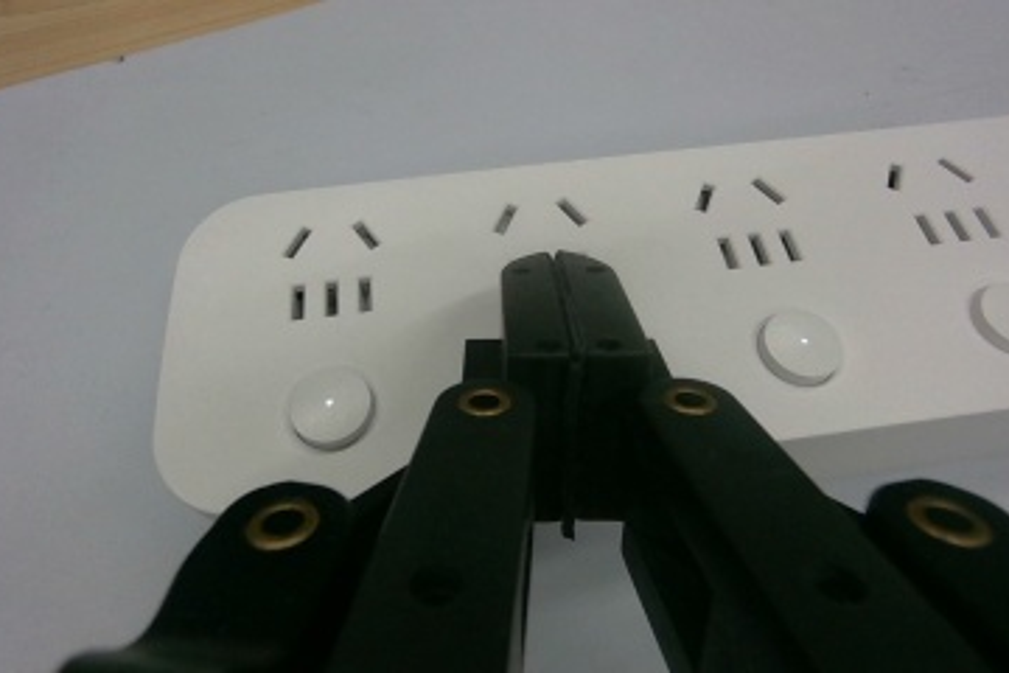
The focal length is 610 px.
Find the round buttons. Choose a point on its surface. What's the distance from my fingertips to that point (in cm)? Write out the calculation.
Where the fingertips would meet: at (537, 310), depth ≈ 10.8 cm
Round buttons: at (334, 408), depth ≈ 10.2 cm
Forward = object depth − fingertip depth = 10.2 − 10.8 = -0.6 cm
Right of the fingertips ≈ -3.4 cm
Down from the fingertips ≈ 1.7 cm
Distance = √(forward² + right² + down²) = √((-0.6)² + (-3.4)² + 1.7²) = 3.8 cm
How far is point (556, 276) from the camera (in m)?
0.10
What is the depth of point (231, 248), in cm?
12.1
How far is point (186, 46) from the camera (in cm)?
19.9
